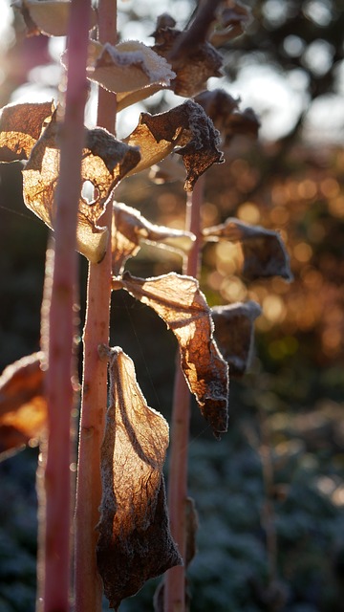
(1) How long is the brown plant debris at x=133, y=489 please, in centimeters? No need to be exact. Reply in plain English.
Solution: I'd guess 7 centimeters.
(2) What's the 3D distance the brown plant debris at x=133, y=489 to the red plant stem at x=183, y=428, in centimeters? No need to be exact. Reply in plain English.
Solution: Around 9 centimeters.
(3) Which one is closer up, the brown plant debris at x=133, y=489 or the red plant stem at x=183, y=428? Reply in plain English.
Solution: Looks like the brown plant debris.
